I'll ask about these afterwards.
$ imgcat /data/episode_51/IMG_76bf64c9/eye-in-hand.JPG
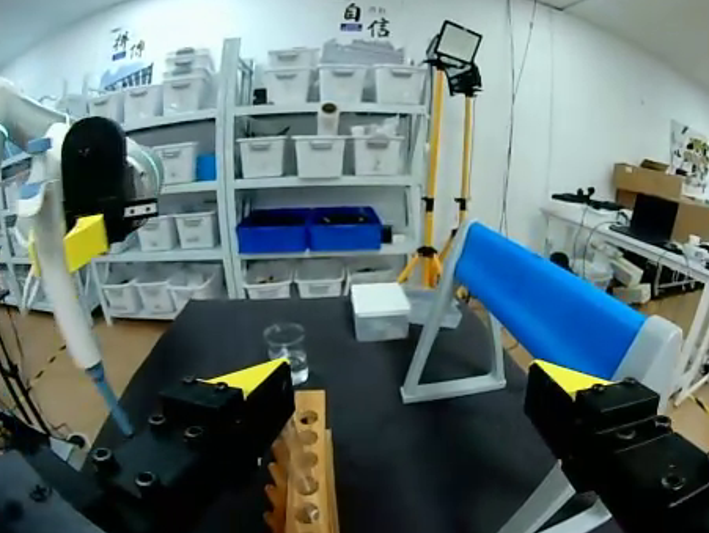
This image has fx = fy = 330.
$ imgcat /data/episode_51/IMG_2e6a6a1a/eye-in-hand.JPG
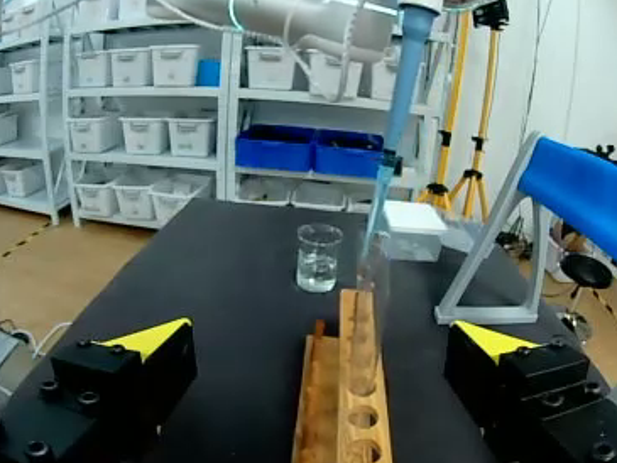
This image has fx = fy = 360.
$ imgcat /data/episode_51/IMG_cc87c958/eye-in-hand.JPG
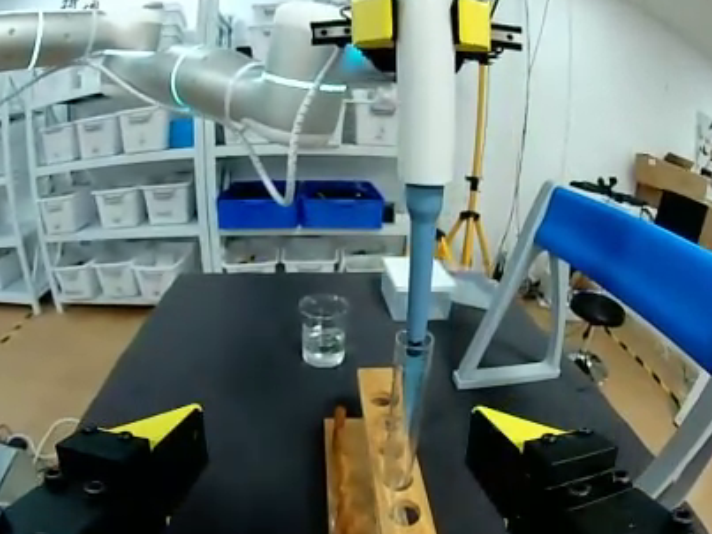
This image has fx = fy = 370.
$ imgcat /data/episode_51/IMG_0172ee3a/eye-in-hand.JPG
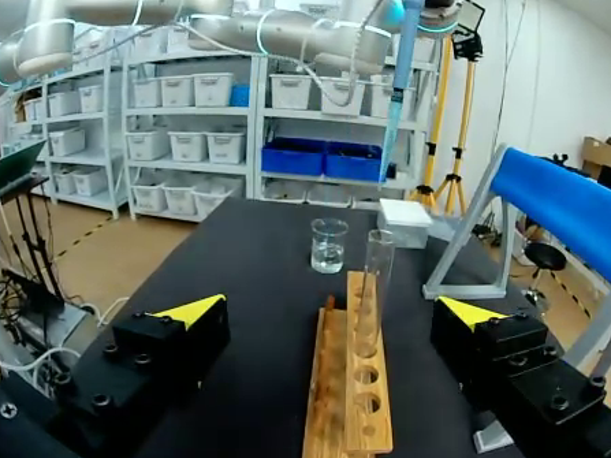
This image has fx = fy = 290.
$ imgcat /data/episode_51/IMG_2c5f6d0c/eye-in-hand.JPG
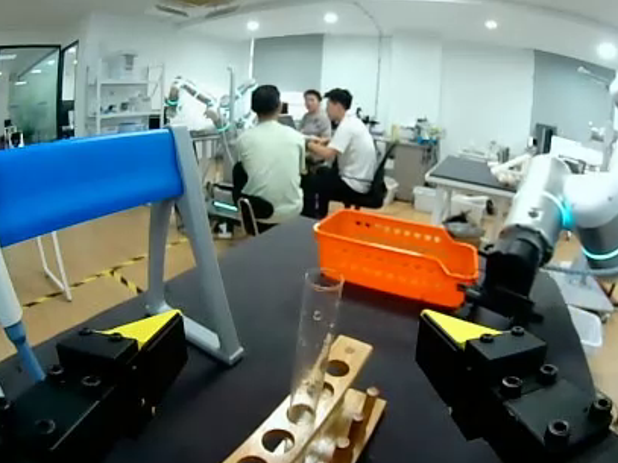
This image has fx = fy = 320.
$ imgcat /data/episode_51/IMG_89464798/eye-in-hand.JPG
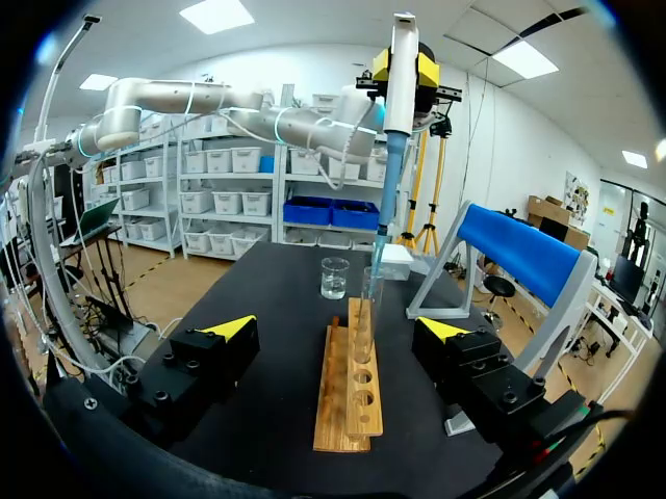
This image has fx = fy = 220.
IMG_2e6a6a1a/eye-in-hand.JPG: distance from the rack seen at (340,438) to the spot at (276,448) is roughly 0.10 m
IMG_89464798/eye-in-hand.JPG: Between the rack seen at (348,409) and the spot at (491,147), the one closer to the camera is the rack seen at (348,409).
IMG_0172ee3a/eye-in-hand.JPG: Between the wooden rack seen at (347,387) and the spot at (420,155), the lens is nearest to the wooden rack seen at (347,387).
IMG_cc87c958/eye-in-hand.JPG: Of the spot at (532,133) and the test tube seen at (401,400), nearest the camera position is the test tube seen at (401,400).
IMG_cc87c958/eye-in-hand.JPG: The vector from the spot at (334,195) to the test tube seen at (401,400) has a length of 2.08 m.
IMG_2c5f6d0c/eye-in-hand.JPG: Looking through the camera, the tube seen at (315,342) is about 0.17 m away.
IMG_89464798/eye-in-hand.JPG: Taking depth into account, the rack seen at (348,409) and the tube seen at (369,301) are 0.12 m apart.
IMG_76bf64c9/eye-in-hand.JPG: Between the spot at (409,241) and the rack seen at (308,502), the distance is 1.93 m.
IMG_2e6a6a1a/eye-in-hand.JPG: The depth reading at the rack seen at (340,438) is 0.21 m.
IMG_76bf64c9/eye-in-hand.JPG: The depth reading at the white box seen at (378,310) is 0.61 m.
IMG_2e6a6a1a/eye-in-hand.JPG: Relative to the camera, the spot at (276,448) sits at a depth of 0.28 m.
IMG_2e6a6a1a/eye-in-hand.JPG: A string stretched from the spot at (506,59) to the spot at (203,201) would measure 2.34 m.
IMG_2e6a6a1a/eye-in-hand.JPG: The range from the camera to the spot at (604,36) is 1.83 m.
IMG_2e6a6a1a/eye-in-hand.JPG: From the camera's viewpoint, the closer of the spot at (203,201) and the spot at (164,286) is the spot at (164,286).
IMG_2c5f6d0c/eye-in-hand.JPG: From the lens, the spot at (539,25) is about 2.61 m away.
